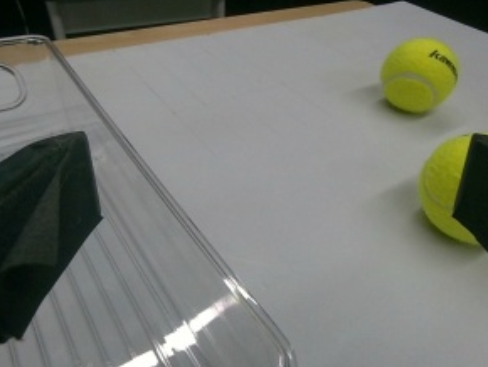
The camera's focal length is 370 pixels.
Prompt: Pulling the tray at (x=148, y=307) to centre it in the picture: is the trailing edge its right or left side?
Response: left

Prompt: Would tapping the yellow-green ball at (x=440, y=175) from the right move it closer to the middle of the image?
Response: yes

Prompt: Tapping the tray at (x=148, y=307) on its left edge sends it which way, away from the centre or toward the centre of the image?
Response: toward the centre

